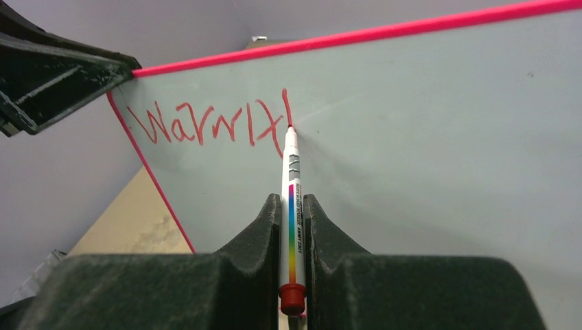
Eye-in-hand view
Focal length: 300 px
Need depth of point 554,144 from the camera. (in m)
0.149 meters
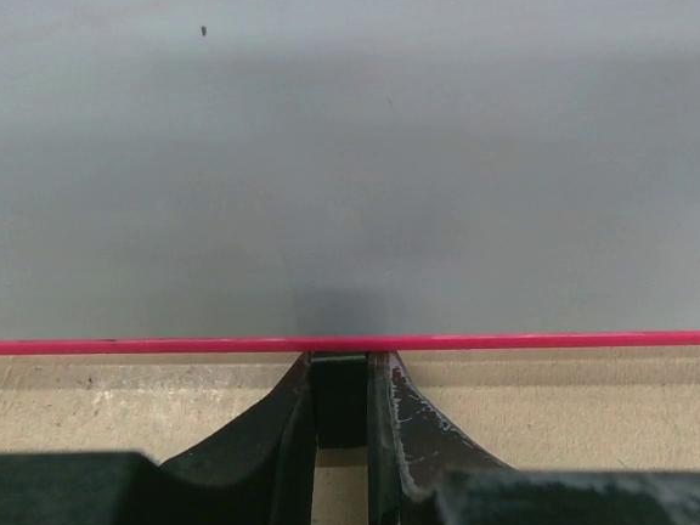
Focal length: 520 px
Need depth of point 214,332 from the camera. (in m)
0.133 meters
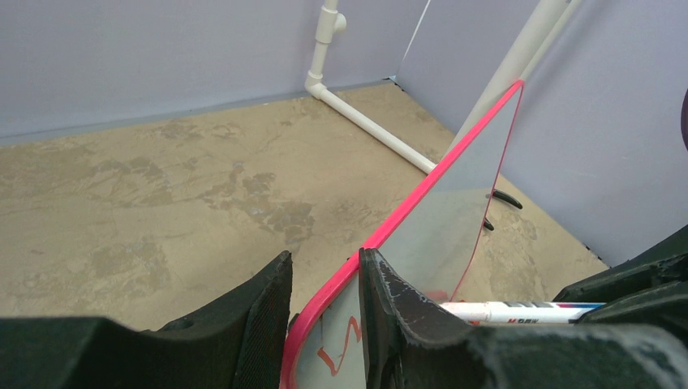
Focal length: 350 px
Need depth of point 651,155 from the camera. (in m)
0.650 meters
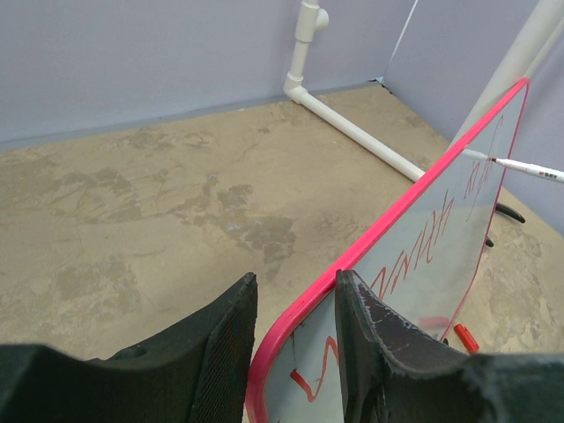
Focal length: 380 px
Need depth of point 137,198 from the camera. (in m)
0.526 meters
